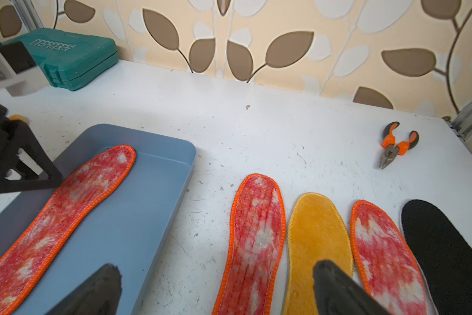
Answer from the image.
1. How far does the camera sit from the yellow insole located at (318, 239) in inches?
10.4 inches
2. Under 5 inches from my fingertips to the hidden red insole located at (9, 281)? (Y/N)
N
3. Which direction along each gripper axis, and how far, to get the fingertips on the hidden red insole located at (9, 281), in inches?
left by 8.5 inches, down by 4.5 inches and forward by 2.9 inches
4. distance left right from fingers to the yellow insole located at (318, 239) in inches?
right by 5.2 inches
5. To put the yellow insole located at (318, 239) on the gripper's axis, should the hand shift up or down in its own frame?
down
